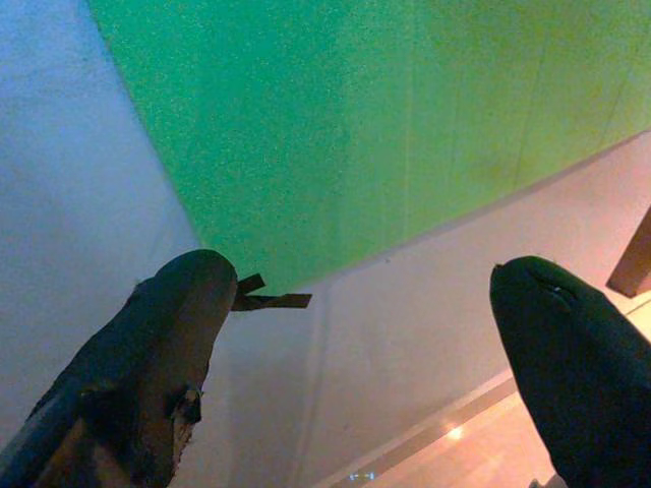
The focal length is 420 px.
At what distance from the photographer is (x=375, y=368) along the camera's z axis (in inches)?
21.25

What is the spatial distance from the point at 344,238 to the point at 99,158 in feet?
0.62

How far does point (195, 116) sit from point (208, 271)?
0.555 ft

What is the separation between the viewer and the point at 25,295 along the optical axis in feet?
0.82

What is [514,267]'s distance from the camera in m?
0.09

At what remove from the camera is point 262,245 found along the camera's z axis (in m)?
0.31

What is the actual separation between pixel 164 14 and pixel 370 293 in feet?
0.98

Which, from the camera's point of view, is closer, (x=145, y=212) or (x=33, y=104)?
(x=33, y=104)

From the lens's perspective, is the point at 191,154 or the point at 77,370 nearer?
the point at 77,370

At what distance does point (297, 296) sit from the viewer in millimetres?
366

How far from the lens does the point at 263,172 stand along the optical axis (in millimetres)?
272

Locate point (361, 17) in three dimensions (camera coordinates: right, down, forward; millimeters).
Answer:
(19, -131, 240)

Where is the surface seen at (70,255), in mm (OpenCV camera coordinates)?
(-155, 7, 248)

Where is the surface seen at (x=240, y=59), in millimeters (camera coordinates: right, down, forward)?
(-48, -100, 225)

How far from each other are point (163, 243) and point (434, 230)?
0.25m

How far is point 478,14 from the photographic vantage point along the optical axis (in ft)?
0.90

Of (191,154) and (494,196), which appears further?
(494,196)

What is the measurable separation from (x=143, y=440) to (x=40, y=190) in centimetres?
21.0

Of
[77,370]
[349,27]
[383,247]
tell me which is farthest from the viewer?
[383,247]

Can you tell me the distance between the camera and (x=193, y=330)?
7.7cm

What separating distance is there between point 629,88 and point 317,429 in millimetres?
547

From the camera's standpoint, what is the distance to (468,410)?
775 millimetres

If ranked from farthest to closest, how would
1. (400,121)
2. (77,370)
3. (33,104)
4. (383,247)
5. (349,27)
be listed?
(383,247) → (400,121) → (349,27) → (33,104) → (77,370)
